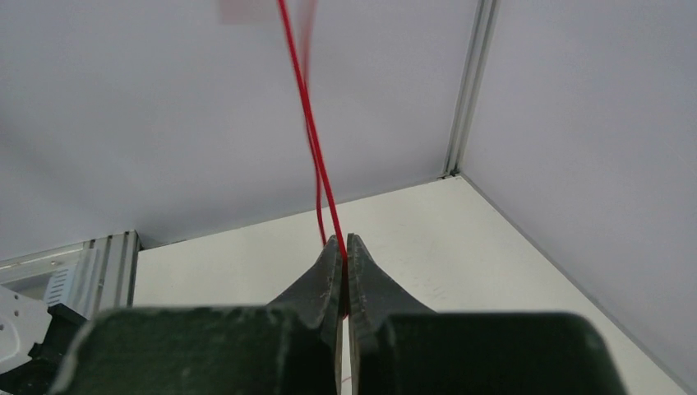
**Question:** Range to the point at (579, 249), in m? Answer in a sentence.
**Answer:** From the lens, the point at (579, 249) is about 0.597 m away.

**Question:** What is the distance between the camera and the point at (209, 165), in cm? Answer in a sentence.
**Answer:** The depth of the point at (209, 165) is 66.0 cm.

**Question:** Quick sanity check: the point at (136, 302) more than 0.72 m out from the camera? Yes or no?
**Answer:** no

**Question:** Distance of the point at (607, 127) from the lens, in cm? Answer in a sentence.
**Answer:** The camera is separated from the point at (607, 127) by 50.8 cm.

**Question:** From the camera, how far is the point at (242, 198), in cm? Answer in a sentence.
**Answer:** The camera sees the point at (242, 198) at a depth of 73.1 cm.

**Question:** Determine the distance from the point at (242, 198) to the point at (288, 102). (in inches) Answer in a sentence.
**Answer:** A string stretched from the point at (242, 198) to the point at (288, 102) would measure 8.9 in.

